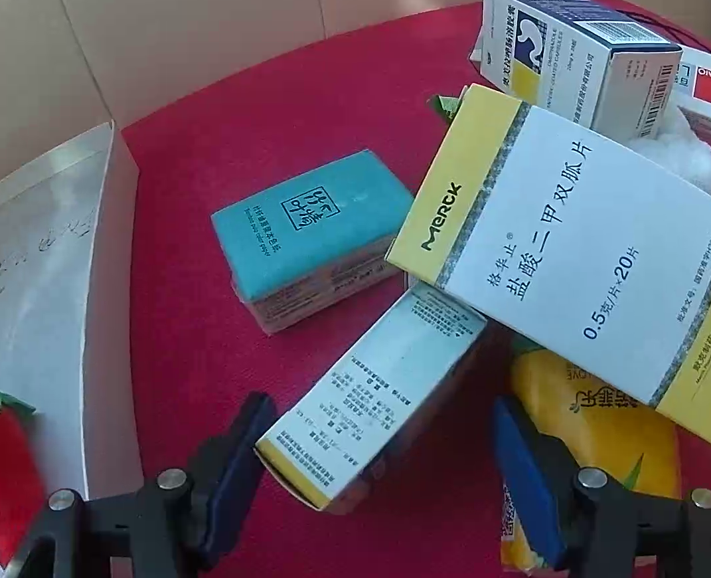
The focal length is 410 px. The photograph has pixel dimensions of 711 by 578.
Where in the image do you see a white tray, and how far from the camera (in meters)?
[78,212], 0.216 meters

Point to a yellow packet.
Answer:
(595,452)

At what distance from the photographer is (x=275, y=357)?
151 mm

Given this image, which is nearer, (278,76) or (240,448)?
(240,448)

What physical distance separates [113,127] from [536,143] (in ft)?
0.727

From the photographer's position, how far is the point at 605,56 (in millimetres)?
99

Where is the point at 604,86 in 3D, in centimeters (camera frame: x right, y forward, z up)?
(8.3, 10.8, 7.0)

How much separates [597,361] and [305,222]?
0.107 m

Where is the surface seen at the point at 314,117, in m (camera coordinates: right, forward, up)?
(-0.027, 0.240, 0.107)

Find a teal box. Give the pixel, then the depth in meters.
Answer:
(310, 232), 0.144 meters

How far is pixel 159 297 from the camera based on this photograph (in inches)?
6.85

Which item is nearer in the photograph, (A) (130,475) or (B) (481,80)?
(A) (130,475)

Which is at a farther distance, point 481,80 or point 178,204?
point 481,80

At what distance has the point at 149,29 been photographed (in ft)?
0.773

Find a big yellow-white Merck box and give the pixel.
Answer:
[602, 266]

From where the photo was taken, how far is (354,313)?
0.157 meters

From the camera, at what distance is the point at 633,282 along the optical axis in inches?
3.13

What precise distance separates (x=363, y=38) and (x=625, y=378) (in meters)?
0.335

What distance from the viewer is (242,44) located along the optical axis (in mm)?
286

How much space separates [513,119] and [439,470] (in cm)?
10.6

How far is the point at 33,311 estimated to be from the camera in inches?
6.93
